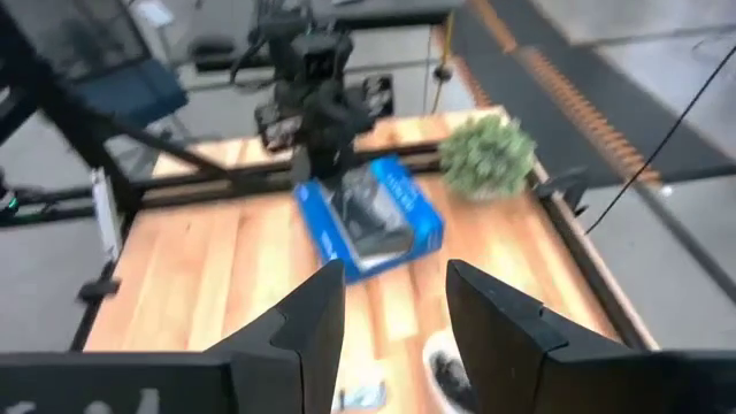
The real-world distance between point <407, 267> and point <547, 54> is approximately 2708 mm.
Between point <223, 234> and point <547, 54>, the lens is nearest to point <223, 234>.
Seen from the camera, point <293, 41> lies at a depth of 448 mm.
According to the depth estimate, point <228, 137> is 2301 mm from the camera.
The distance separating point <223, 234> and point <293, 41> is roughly 353 mm.
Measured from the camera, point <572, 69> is 2504 mm away.
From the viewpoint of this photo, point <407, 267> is 573 mm away.
